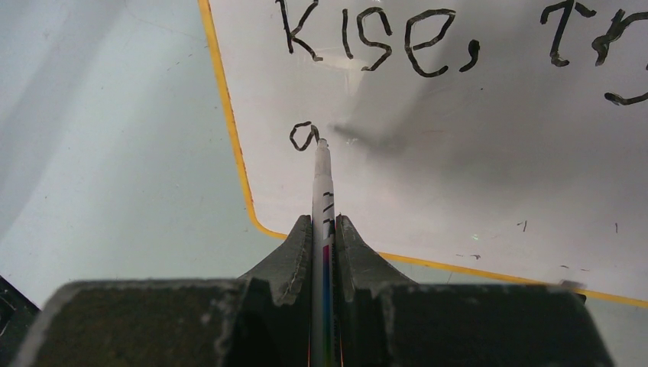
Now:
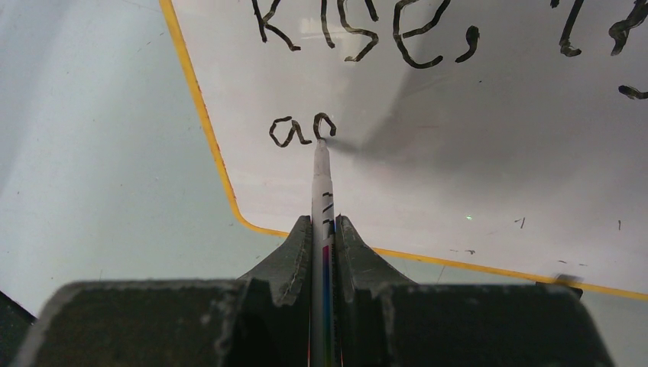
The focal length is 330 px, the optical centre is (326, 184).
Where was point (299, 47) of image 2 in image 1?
[321, 58]
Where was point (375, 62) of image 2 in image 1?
[388, 71]
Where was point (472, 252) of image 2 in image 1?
[477, 257]
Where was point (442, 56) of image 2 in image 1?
[447, 66]
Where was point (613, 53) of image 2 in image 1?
[597, 63]
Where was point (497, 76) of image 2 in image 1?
[496, 84]
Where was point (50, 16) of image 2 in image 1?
[90, 38]
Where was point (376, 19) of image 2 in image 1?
[390, 33]
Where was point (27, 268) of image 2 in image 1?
[47, 269]
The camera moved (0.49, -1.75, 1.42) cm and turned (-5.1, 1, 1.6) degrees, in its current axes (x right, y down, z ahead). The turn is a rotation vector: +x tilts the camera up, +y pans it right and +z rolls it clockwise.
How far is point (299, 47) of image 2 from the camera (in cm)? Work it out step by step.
In image 1: (321, 58)
Lens distortion: small
Corrected for the turn = (321, 58) rotated by (5.1, -1, -1.6) degrees = (311, 23)
Shift in y = 23 − 47 = -24 px
Pixels from centre = 23 − 184 = -161 px
Depth = (focal length × move down − pixels from centre × move ahead) / shift = (330 × (-1.75) − (-161) × 1.42) / (-24) = (-577.5 − (-228.62)) / (-24) = -348.88 / (-24) = 14.5 cm
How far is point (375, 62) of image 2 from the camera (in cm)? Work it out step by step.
In image 1: (388, 71)
Lens distortion: small
Corrected for the turn = (388, 71) rotated by (5.1, -1, -1.6) degrees = (380, 36)
Shift in y = 36 − 62 = -26 px
Pixels from centre = 36 − 184 = -148 px
Depth = (focal length × move down − pixels from centre × move ahead) / shift = (330 × (-1.75) − (-148) × 1.42) / (-26) = (-577.5 − (-210.16)) / (-26) = -367.34 / (-26) = 14.1 cm
